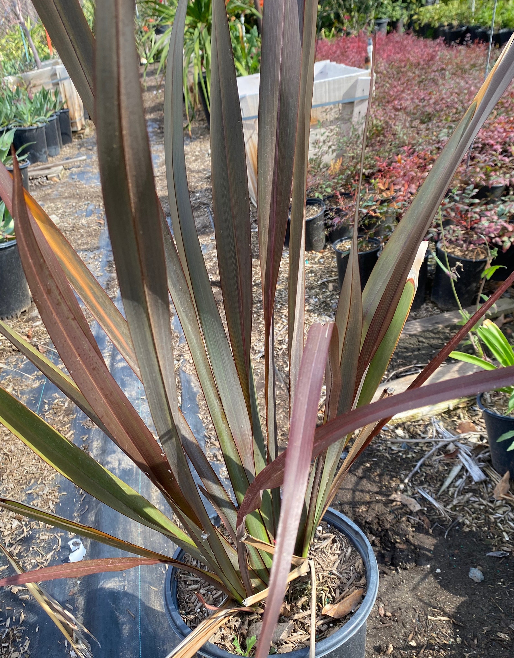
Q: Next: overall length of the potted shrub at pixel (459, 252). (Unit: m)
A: 0.41
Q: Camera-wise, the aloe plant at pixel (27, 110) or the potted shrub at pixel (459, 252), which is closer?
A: potted shrub
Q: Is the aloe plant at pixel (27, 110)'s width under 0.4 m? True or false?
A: True
